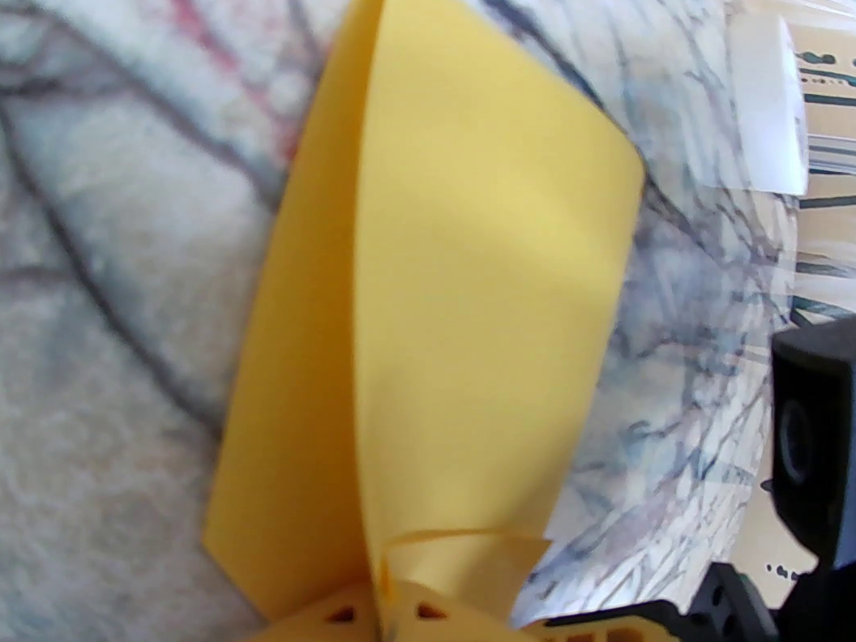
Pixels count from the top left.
(1) The yellow sheet @ (430,328) — how far ahead of the fingertips along the approach axis? Answer in a sentence.
Solution: To be level with the yellow sheet @ (430,328), the gripper must still advance 2.3 cm.
(2) Figure out whether the yellow sheet @ (430,328) lies left or right of the hand. Answer in a sentence.
Solution: With the gripper as reference, the yellow sheet @ (430,328) sits to the right.
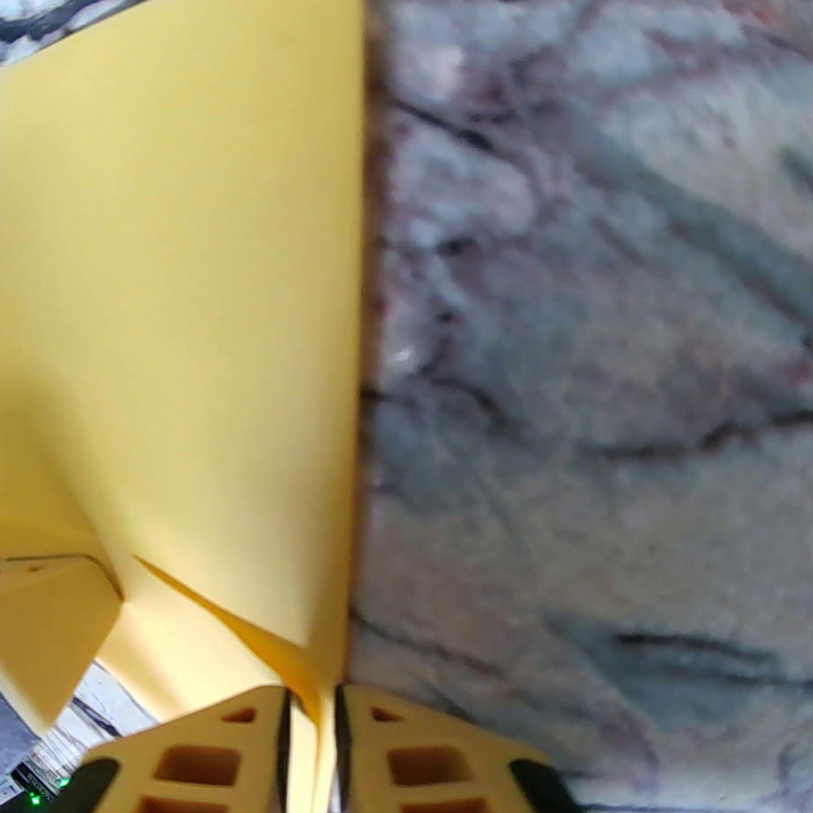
(3) The paper @ (166,410) — how far ahead of the fingertips along the approach axis? Answer in a sentence.
Solution: To be level with the paper @ (166,410), the gripper must still advance 2.4 cm.
(4) Figure out whether the paper @ (166,410) lies left or right of the hand. Answer in a sentence.
Solution: With the gripper as reference, the paper @ (166,410) sits to the left.
